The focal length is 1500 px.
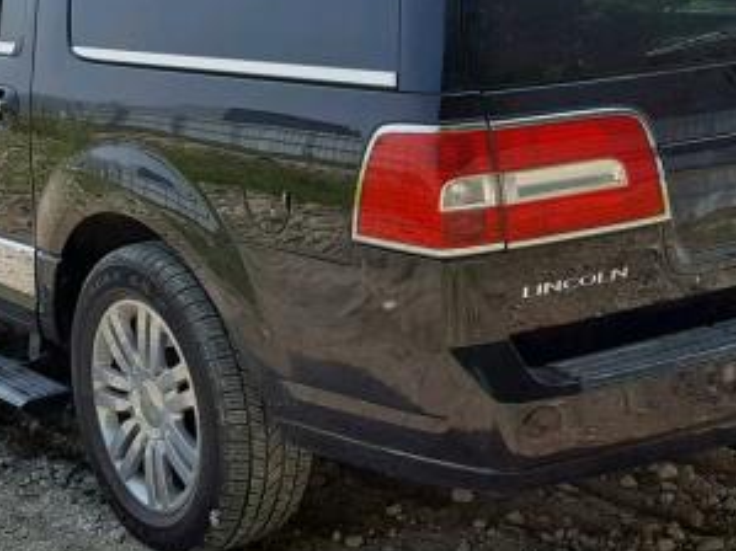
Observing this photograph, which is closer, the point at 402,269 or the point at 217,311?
the point at 402,269

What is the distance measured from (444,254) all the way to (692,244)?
2.01ft

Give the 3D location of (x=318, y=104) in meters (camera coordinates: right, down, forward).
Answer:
(-0.11, -0.37, 3.26)

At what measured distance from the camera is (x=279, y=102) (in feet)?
11.1

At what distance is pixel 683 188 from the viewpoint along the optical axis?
3.20 metres

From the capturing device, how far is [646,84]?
3.14m

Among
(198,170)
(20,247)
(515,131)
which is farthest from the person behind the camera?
(20,247)

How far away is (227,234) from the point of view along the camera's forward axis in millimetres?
3527

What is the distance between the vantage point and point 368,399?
3.26m

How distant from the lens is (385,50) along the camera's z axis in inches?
122

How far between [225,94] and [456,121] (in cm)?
77

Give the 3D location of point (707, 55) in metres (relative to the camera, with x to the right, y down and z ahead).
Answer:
(0.74, -0.48, 3.25)

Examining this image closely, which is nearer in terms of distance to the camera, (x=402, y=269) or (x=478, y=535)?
(x=402, y=269)

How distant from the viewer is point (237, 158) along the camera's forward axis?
3487mm

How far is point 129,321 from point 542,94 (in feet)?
4.87

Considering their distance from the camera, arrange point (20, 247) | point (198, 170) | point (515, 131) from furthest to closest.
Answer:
point (20, 247)
point (198, 170)
point (515, 131)

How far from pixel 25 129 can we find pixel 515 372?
1.84 m

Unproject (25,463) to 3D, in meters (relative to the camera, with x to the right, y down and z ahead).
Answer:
(-1.08, 0.59, 4.73)

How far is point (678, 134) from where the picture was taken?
3181 mm

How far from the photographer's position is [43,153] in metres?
4.19

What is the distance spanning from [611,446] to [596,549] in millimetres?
870

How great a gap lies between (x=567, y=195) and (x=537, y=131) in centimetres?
15
